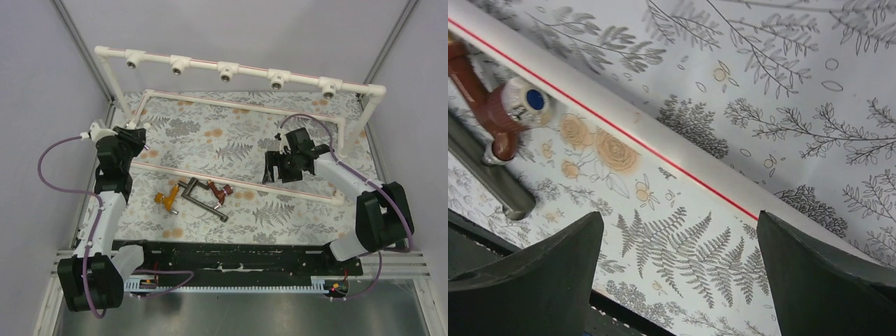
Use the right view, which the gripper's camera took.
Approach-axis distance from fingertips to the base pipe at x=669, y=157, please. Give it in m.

0.057 meters

